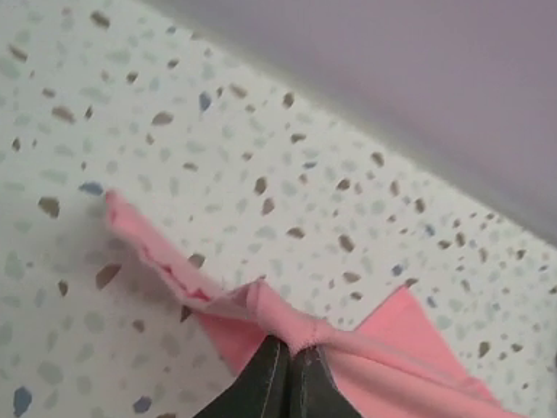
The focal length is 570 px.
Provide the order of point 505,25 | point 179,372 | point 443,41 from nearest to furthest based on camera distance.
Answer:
point 179,372
point 505,25
point 443,41

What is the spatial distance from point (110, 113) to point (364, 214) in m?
0.286

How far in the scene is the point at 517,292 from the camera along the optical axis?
2.336 ft

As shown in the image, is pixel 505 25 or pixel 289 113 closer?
pixel 505 25

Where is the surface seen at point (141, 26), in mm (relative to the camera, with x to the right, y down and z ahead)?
(-137, -183, 598)

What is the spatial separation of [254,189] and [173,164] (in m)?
0.085

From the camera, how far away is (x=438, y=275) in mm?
659

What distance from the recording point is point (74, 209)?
0.496 metres

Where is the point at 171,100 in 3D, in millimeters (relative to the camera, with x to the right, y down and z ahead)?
(-105, -106, 580)

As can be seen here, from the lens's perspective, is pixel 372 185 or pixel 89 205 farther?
pixel 372 185

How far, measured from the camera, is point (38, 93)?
0.521m

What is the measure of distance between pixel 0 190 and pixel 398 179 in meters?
0.427

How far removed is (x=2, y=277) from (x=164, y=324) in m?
0.131

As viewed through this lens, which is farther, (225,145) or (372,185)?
(372,185)

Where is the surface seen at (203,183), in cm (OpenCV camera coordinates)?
(-7.2, -2.4, 56.2)

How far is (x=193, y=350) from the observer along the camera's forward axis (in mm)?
494

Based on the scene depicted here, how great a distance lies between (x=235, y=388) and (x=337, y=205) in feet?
1.744

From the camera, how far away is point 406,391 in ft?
0.593

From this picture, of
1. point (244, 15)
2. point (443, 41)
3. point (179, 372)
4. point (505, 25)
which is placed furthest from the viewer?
point (244, 15)

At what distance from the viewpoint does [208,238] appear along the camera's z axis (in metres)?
0.542

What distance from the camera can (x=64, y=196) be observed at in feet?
1.626

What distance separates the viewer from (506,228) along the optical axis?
74.9 cm

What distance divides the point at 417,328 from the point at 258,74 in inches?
13.13
